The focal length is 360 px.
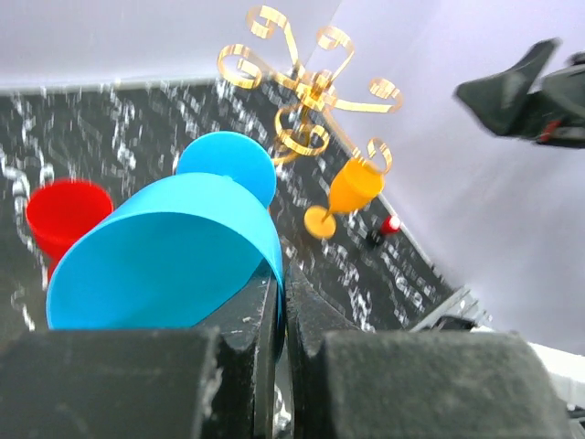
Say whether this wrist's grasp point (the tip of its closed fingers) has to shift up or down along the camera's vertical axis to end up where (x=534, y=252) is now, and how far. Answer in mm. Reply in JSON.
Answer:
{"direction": "down", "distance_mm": 43}

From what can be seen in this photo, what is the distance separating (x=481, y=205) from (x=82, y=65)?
85.7cm

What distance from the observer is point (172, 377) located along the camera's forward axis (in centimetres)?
3.1

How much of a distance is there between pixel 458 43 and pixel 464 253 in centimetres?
45.2

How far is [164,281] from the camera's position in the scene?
16.0cm

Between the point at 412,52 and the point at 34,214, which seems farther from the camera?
the point at 412,52

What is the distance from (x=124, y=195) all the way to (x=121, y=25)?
327 millimetres

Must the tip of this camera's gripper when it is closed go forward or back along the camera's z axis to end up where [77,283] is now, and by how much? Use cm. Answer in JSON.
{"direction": "back", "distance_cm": 2.4}

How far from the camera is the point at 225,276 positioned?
167mm

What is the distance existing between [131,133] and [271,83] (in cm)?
43.3

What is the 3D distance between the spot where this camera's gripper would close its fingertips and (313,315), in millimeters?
62

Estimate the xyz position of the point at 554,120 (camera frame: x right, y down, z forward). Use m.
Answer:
(0.247, -0.093, 0.325)

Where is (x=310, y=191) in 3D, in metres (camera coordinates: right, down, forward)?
(0.054, -0.068, 0.801)

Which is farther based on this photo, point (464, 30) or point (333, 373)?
point (464, 30)

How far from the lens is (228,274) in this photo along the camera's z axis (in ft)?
0.548

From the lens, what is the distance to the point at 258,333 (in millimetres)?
75

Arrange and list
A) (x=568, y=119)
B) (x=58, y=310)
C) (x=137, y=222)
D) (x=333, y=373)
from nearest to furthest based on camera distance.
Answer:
(x=333, y=373)
(x=58, y=310)
(x=137, y=222)
(x=568, y=119)

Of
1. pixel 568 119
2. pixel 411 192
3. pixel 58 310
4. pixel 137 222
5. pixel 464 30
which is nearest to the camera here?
pixel 58 310

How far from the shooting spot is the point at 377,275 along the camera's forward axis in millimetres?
759

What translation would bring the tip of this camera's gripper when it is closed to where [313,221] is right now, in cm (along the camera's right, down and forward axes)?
(6.1, -2.0, 60.5)

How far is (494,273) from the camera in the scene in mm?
787

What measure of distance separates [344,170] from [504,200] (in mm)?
359

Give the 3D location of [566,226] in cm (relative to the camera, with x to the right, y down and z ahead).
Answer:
(51.9, 0.8, 65.5)

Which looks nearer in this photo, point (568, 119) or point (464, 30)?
point (568, 119)

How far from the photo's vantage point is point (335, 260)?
0.730 metres

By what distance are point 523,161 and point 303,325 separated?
763mm

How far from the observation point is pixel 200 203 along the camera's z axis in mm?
120
